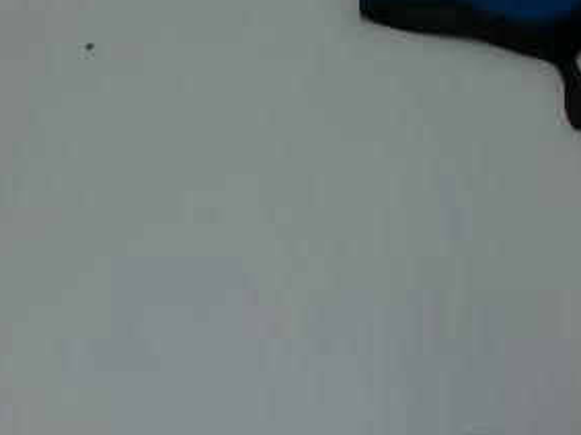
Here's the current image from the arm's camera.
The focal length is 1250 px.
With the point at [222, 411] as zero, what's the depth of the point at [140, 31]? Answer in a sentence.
Relative to the camera, the point at [140, 31] is deeper than the point at [222, 411] by 10.1 centimeters.
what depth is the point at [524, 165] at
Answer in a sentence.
Measured from the camera, the point at [524, 165] is 55.4 centimeters away.
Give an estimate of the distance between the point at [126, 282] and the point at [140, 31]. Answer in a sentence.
The actual distance between the point at [126, 282] and the point at [140, 31] is close to 13.7 centimeters.
